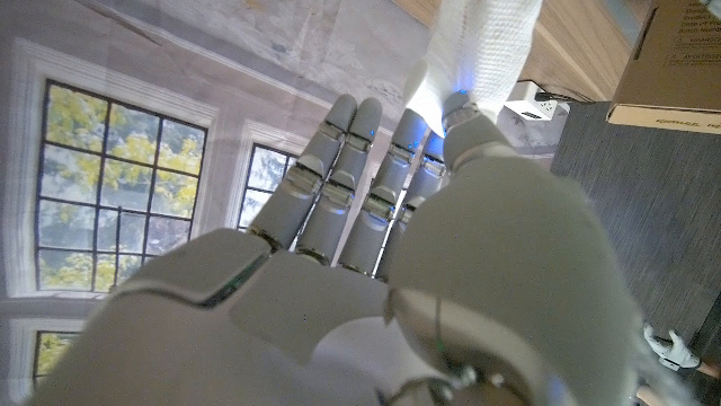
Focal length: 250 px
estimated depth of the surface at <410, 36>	49.2 cm.
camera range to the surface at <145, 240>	37.9 cm.
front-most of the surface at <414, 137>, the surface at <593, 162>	The surface at <414, 137>.
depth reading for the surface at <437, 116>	12.2 cm.
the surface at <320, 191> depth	11.0 cm.
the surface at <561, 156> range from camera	165.9 cm.
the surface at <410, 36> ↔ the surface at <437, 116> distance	46.4 cm.
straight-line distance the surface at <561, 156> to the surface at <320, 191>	206.5 cm.
